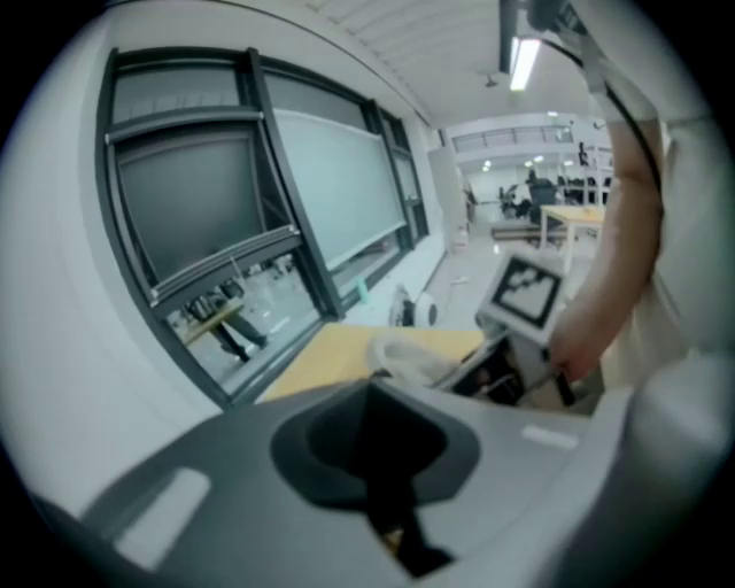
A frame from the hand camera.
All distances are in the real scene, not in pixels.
need distance the spot at column 223, row 308 to the spot at column 322, row 187 About 136.0 centimetres, straight-line.
At what distance from the camera does the spot at column 210, row 279 appear? Maybe 60.4 centimetres.
the depth at the spot at column 303, row 264? Estimated at 108.4 centimetres.
the depth at the spot at column 322, row 187? About 111.6 centimetres from the camera.
